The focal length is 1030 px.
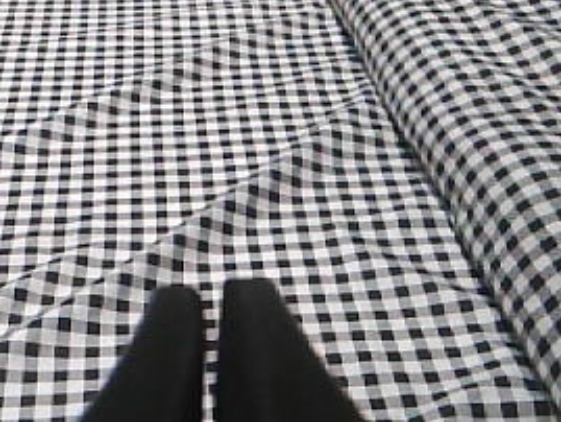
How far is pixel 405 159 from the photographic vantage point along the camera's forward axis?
0.920 m

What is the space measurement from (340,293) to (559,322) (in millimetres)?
168

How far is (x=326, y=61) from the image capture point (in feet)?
3.496

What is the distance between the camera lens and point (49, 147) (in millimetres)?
932

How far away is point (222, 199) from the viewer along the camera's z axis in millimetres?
858

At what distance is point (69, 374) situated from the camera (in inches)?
27.94

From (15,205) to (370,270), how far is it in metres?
0.302

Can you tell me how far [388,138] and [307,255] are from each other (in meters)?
0.178

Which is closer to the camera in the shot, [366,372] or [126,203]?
[366,372]

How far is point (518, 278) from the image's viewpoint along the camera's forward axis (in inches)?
28.58

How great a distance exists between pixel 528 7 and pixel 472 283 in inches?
13.62

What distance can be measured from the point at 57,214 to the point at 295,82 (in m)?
0.300

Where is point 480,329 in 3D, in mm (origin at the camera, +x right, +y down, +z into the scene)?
(141, 82, 756)

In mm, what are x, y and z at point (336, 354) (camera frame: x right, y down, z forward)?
(39, 98, 735)

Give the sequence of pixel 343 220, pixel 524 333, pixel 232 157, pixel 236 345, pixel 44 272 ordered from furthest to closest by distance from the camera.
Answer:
pixel 232 157 → pixel 343 220 → pixel 44 272 → pixel 524 333 → pixel 236 345

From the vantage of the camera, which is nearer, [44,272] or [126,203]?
[44,272]

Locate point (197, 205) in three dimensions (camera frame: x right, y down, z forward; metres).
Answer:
(-0.070, -0.004, 0.870)

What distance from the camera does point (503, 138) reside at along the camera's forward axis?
0.811 m

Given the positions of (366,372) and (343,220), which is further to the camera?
(343,220)

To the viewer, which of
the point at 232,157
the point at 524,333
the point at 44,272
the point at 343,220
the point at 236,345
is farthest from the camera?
the point at 232,157

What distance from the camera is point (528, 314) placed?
0.708 metres

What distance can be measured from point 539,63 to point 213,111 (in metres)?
0.302

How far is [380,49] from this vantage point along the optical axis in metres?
0.994
